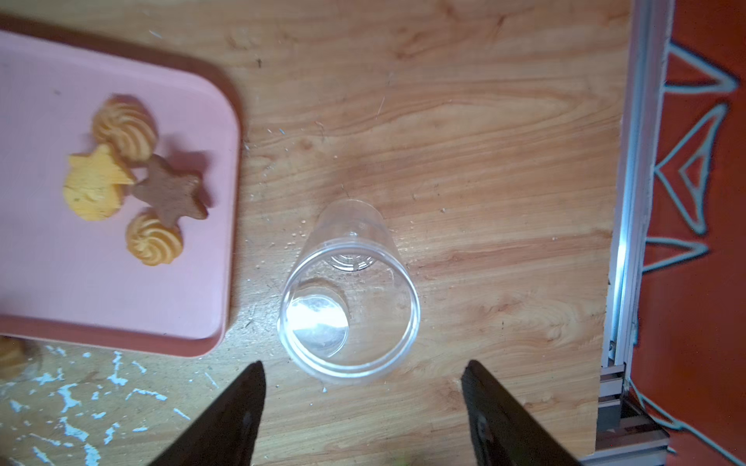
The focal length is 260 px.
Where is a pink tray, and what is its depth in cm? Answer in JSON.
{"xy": [81, 302], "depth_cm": 22.9}
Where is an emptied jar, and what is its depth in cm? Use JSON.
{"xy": [351, 290], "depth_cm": 23.8}
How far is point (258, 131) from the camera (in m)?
0.203
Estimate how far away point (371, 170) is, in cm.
21.4
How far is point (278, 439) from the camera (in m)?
0.277
